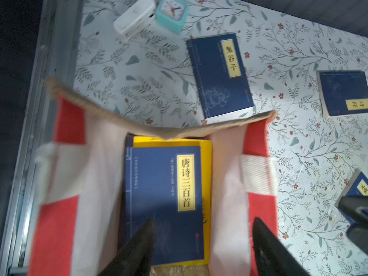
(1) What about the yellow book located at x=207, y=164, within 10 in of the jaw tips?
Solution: Yep.
